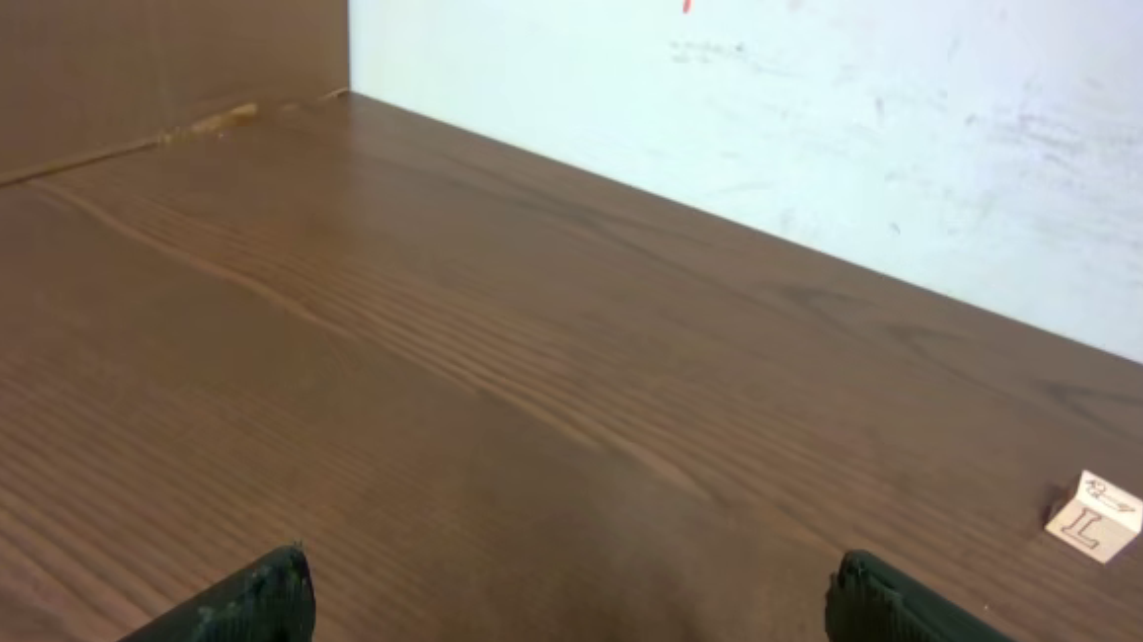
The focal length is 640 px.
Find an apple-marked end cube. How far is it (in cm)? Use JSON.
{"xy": [1096, 520], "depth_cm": 32.6}
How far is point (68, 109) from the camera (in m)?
0.464
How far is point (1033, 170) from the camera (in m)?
0.485
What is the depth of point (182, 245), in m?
0.420
